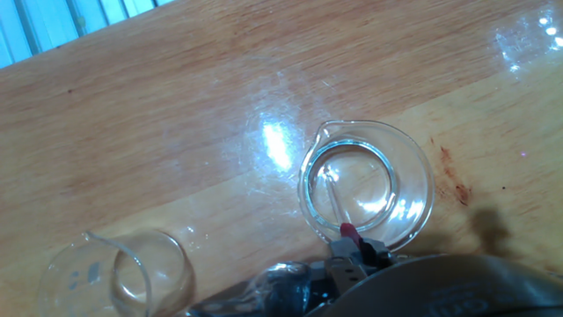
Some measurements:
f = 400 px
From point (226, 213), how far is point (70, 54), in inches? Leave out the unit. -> 7.7
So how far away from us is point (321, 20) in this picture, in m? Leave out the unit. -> 0.346
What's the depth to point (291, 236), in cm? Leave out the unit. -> 33.4
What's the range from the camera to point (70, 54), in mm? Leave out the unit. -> 352
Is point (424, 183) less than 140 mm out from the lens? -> no
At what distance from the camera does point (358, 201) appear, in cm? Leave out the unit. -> 33.1
